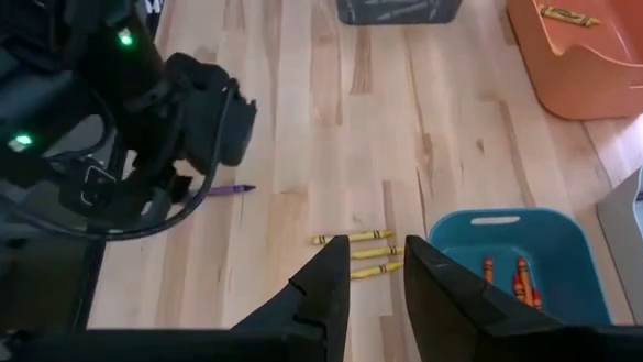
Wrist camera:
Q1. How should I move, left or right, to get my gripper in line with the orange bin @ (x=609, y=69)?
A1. right

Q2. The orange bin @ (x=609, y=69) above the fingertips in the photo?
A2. yes

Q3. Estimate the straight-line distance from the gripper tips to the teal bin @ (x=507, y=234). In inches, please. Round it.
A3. 12

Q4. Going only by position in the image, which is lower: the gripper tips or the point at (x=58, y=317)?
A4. the point at (x=58, y=317)

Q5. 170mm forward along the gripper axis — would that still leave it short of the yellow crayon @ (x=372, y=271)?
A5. yes

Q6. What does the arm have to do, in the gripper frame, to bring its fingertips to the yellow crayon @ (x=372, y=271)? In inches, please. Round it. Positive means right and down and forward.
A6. (1, 6, 9)

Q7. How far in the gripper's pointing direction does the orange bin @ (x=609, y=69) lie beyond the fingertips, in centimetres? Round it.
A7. 28

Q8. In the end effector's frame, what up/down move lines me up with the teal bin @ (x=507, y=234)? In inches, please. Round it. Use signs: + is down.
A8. 4

